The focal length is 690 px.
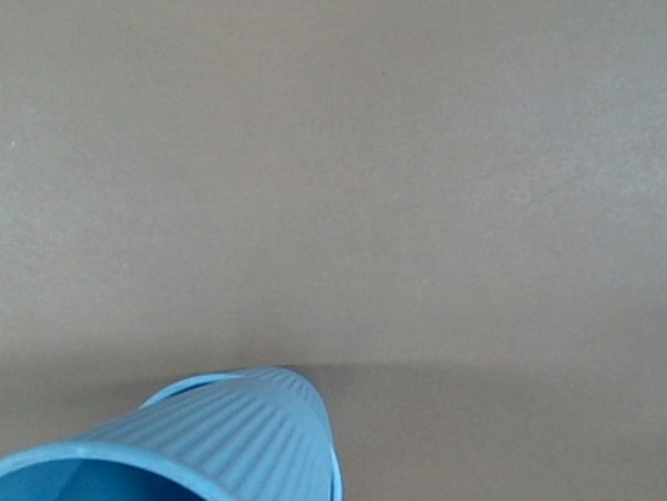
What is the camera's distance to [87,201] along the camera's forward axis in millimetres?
346

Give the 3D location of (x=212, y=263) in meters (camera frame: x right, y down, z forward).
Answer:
(-0.059, 0.007, 0.340)

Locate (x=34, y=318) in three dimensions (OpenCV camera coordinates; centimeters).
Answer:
(-15.2, 3.5, 34.9)

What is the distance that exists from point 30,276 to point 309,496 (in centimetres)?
23.9

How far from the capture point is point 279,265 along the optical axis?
1.107ft

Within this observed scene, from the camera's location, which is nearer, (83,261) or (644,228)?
(644,228)

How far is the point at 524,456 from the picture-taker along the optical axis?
1.071 feet

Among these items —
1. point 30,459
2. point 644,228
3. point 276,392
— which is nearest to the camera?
point 30,459

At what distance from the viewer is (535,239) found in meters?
0.33

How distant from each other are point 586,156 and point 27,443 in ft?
1.03

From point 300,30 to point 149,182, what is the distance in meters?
0.10

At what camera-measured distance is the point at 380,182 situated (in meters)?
0.33

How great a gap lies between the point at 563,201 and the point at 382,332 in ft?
0.35

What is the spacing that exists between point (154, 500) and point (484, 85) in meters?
0.23

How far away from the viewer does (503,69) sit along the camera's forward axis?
329 millimetres

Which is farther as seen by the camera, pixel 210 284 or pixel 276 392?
pixel 210 284

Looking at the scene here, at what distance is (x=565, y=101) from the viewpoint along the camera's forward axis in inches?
12.82

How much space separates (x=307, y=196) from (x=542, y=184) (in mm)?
112

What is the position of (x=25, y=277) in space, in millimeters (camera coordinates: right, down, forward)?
(-155, 14, 349)

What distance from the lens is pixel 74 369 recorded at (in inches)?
13.66

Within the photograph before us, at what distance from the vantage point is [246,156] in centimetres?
33.9

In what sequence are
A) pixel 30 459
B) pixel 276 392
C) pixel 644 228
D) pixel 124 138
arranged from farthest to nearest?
1. pixel 124 138
2. pixel 644 228
3. pixel 276 392
4. pixel 30 459

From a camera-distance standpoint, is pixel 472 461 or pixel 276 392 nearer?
pixel 276 392
